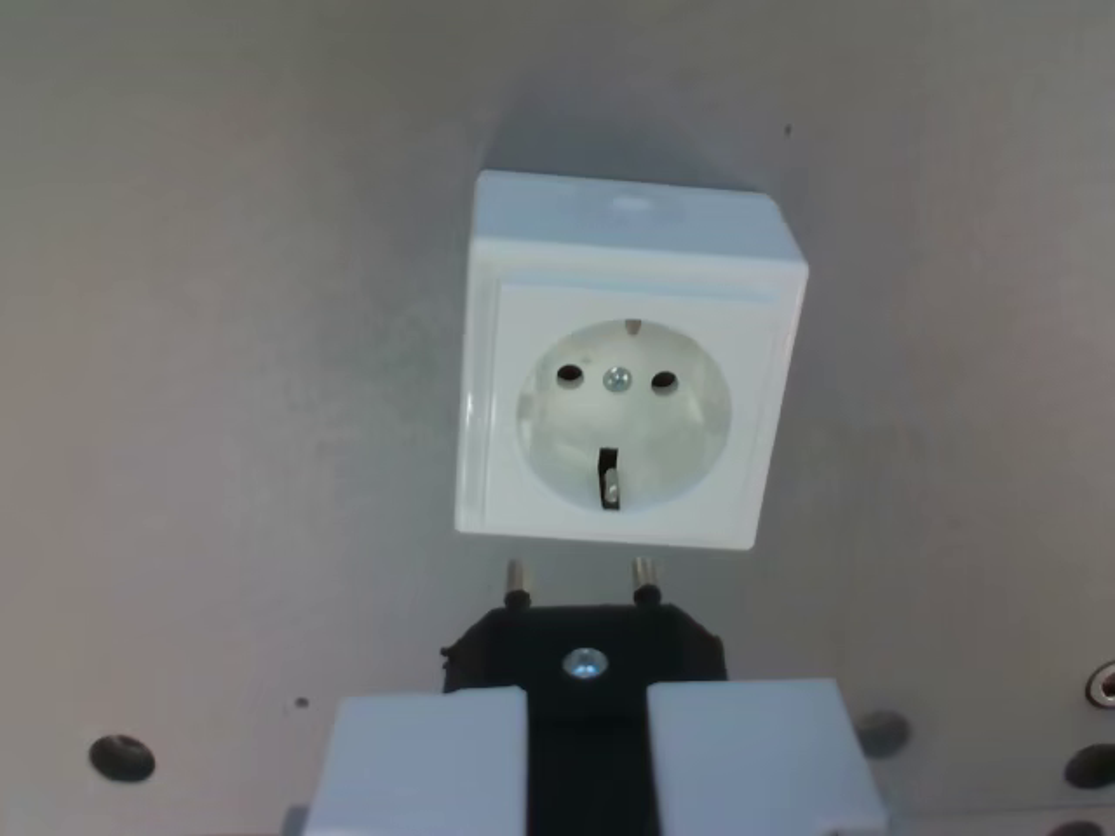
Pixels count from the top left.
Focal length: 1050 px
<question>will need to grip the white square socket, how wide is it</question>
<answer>approximately 0.058 metres</answer>
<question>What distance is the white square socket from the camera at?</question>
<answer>approximately 0.184 metres</answer>
